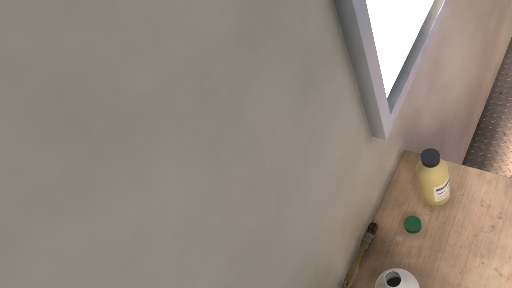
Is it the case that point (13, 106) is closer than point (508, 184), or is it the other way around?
point (13, 106)

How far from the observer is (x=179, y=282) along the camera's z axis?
0.64 m

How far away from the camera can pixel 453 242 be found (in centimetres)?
117.1

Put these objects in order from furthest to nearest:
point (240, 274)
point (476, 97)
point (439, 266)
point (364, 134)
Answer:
point (476, 97), point (439, 266), point (364, 134), point (240, 274)

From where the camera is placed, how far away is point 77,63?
42.8cm

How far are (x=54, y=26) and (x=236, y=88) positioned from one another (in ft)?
0.89

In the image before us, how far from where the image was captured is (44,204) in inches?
17.21

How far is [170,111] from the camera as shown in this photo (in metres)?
0.54

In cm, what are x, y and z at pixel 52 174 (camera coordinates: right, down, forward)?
(-18.1, 2.7, 43.6)

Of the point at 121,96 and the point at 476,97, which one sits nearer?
the point at 121,96

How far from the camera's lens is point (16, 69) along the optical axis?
38.4 cm

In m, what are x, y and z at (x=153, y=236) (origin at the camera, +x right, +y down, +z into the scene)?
(-0.120, 0.108, 0.571)

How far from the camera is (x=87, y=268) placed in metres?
0.50

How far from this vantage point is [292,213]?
0.87 metres

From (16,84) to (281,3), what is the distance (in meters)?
0.39

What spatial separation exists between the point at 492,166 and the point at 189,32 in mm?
1967

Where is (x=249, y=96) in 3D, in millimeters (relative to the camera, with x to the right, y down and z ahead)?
(-9, -64, 662)

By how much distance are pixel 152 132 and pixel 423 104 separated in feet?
3.50

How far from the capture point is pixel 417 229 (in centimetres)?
120.0

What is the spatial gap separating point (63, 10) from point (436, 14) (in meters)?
1.00

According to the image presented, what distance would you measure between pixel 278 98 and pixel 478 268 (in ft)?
2.34

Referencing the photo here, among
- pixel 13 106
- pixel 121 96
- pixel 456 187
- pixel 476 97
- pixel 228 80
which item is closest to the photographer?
pixel 13 106

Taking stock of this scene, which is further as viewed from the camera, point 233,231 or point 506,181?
point 506,181
